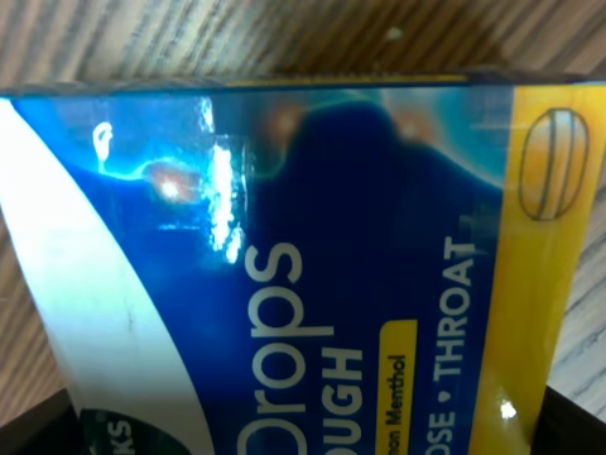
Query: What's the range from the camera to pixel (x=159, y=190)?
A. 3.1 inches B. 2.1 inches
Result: B.
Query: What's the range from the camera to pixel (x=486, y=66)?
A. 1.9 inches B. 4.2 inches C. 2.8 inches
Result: C.
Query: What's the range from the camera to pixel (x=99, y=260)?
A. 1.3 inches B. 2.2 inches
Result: B.
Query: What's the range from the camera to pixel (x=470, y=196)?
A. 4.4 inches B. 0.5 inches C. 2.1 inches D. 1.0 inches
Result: C.
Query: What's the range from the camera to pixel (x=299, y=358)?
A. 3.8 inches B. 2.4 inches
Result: B.
